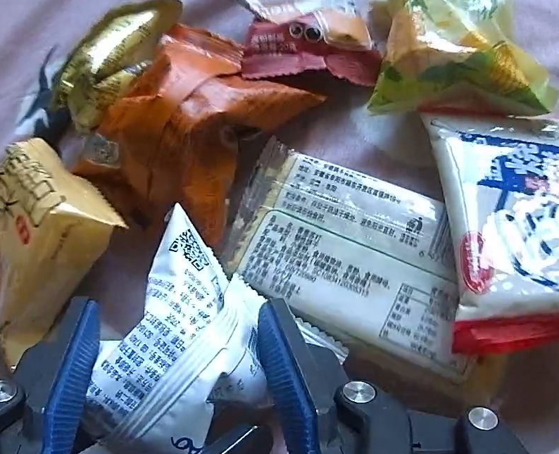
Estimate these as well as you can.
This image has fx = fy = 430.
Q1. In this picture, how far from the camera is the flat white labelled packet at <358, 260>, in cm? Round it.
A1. 14 cm, roughly.

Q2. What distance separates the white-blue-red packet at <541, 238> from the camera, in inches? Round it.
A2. 5 in.

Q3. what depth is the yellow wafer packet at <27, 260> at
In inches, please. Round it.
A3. 6 in or so.

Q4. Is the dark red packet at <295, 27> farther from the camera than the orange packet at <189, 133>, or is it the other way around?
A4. The dark red packet is deeper.

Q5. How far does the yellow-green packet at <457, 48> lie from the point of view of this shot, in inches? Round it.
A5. Roughly 6 in.

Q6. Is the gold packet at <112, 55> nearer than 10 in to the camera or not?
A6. yes

